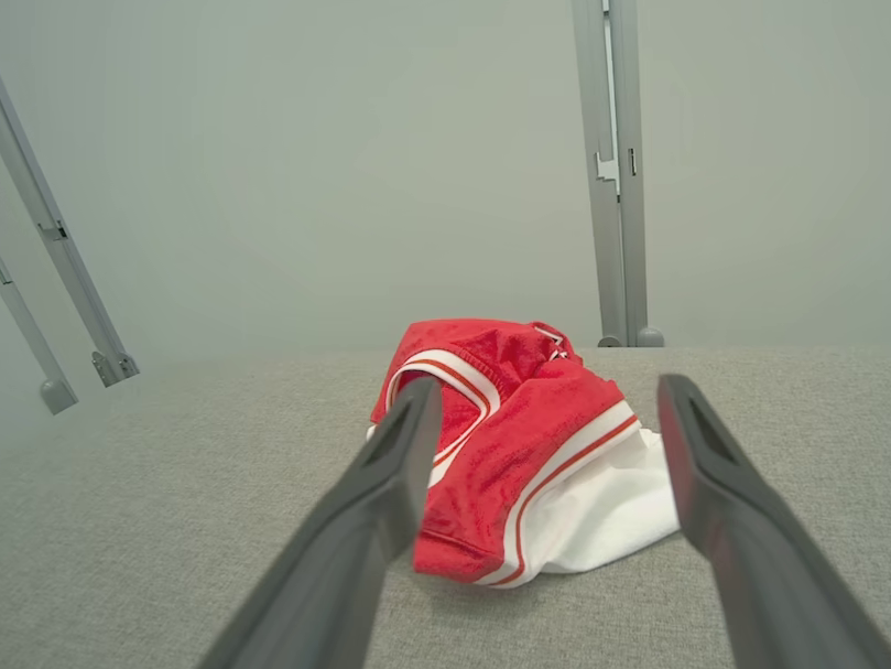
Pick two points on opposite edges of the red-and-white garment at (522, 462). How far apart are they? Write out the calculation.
Physical span ≈ 13.5 cm
Edges: (491, 320), (547, 571)
Span in the image = √((547 − 491)² + (571 − 320)²) = 257 px
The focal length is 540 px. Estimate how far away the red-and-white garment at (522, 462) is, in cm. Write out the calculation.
Depth = focal length × physical span / span in the image = 540 × 13.5 / 257 = 28.4 cm
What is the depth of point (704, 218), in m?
0.729
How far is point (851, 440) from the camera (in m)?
0.324
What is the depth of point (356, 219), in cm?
84.3
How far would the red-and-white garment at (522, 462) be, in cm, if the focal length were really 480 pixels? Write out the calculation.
Depth = focal length × physical span / span in the image = 480 × 13.5 / 257 = 25.2 cm
